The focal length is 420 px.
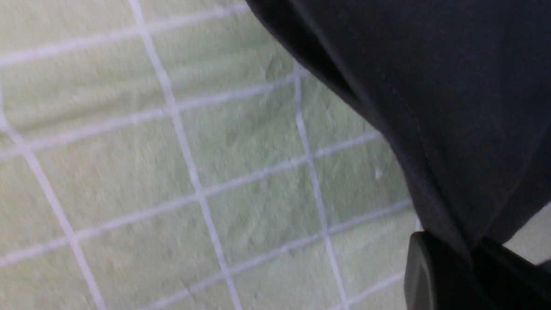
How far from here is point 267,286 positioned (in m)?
0.187

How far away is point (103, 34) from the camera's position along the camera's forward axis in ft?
0.472

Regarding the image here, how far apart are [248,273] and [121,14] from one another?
11.4 centimetres

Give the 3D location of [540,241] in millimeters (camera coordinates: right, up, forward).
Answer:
(156, -51, 244)

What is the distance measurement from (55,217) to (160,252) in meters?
0.040

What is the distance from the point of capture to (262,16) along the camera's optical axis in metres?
0.158

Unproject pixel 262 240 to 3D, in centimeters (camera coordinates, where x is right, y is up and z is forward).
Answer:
(-0.6, -3.7, 18.1)

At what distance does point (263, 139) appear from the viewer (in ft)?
0.561

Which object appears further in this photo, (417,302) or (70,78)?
(70,78)

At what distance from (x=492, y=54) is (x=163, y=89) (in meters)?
0.145

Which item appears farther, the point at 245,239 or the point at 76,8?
the point at 245,239

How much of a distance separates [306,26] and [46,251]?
0.127m

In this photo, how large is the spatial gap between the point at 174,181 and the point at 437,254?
0.331 feet

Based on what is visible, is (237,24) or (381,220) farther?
(381,220)

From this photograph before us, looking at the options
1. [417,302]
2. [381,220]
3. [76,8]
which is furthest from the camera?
[381,220]

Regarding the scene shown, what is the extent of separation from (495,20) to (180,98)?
0.475 feet

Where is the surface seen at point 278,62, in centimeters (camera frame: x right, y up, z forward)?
(0.1, 3.7, 16.6)

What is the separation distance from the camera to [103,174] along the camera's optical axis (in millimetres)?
153

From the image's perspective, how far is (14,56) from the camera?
136 mm

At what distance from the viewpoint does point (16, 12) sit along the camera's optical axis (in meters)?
0.134

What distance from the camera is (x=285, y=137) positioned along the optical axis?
17.4 cm

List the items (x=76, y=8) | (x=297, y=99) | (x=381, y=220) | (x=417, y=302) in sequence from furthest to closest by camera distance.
(x=381, y=220) → (x=297, y=99) → (x=76, y=8) → (x=417, y=302)

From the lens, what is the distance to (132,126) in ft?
0.501
